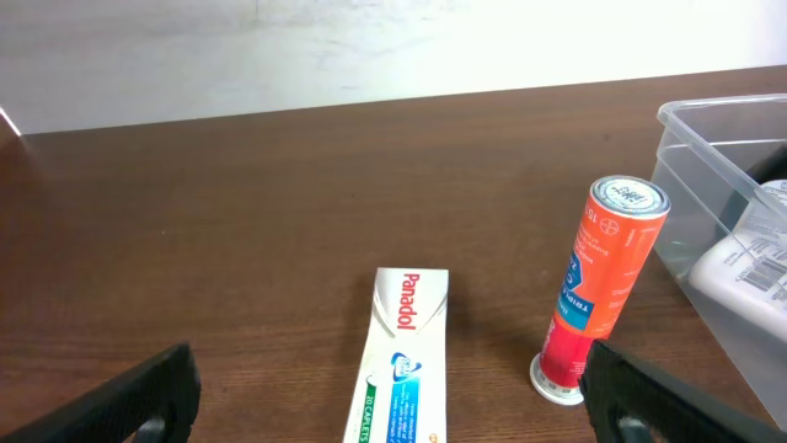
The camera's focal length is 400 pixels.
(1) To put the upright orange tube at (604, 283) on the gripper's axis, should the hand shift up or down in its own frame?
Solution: In the gripper frame, pointing straight at the upright orange tube at (604, 283) requires the gripper to move down.
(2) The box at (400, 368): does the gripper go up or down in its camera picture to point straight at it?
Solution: Move the hand down.
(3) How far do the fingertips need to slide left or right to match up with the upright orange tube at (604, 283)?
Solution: Looks like 8.8 centimetres right.
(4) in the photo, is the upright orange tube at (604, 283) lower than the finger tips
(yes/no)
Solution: No.
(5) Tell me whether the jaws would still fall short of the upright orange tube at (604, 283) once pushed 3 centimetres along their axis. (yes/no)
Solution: yes
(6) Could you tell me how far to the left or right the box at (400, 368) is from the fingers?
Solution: 0.4 centimetres right to line up with the box at (400, 368).
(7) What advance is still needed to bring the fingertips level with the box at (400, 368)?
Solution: It's 9.2 centimetres.
